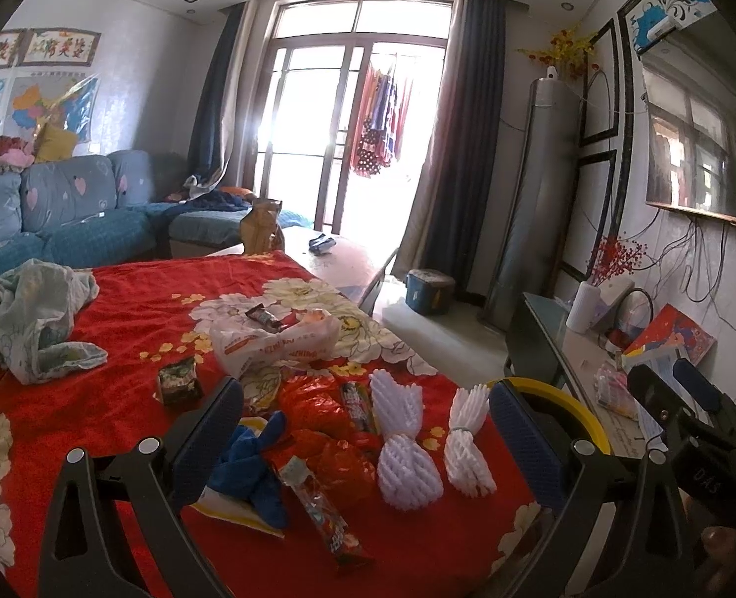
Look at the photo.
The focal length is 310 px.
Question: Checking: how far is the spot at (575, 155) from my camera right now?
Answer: approx. 1.54 meters

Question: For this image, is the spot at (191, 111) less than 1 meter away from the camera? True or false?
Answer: false

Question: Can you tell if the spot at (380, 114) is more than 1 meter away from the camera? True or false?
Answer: true

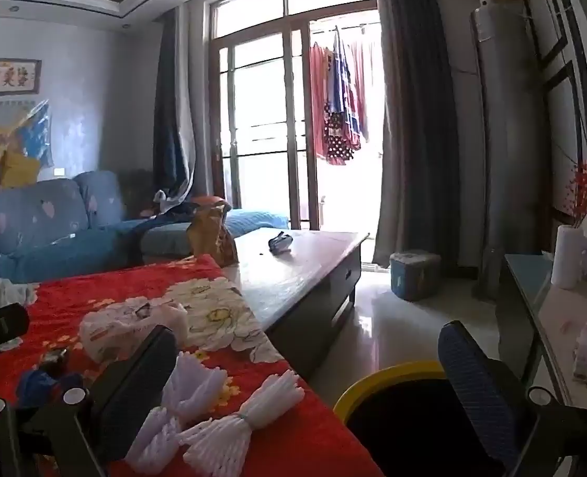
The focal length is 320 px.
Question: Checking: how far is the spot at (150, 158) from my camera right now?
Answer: approx. 3.25 meters

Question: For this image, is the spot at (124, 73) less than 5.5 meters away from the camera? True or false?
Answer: true

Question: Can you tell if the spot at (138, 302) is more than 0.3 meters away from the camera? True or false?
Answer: true

